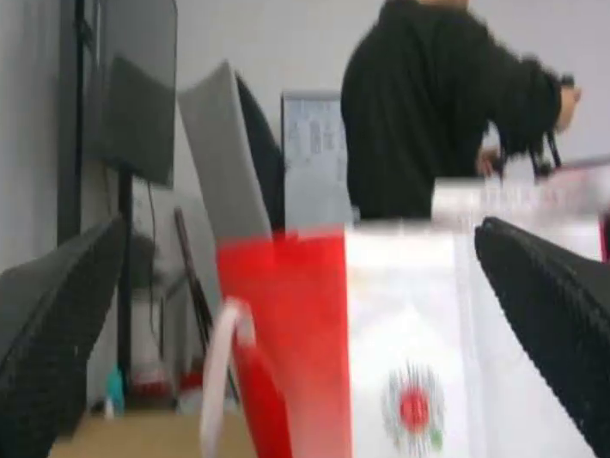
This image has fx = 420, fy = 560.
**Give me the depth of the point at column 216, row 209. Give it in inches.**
74.0 inches.

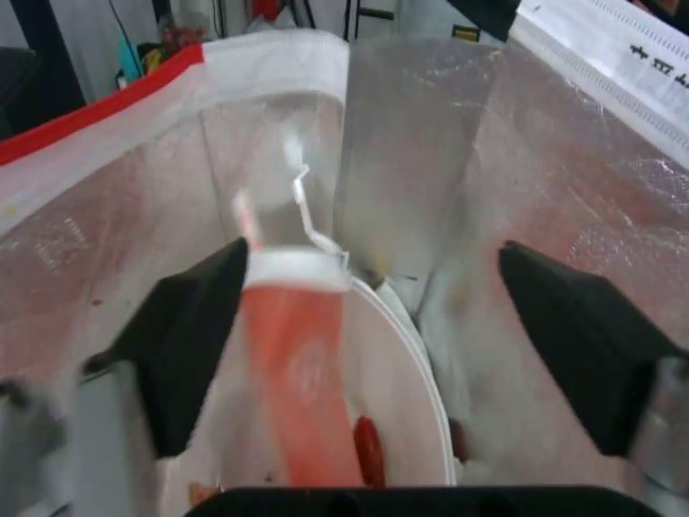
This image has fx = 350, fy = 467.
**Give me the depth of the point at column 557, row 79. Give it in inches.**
7.9 inches.

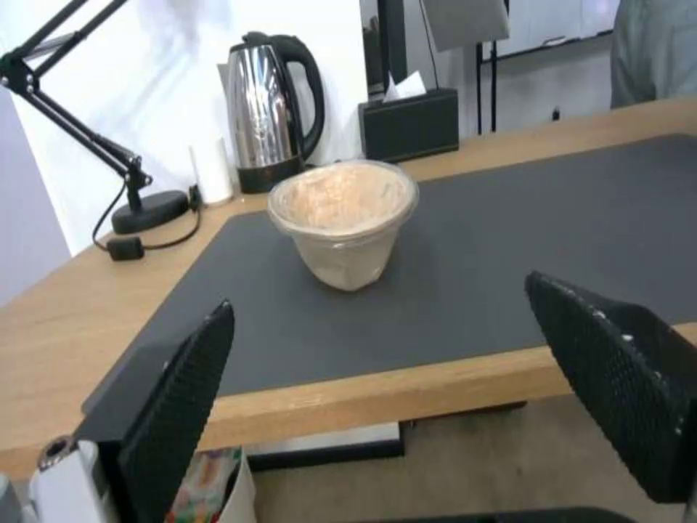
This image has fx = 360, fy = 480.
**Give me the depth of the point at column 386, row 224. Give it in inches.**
11.1 inches.

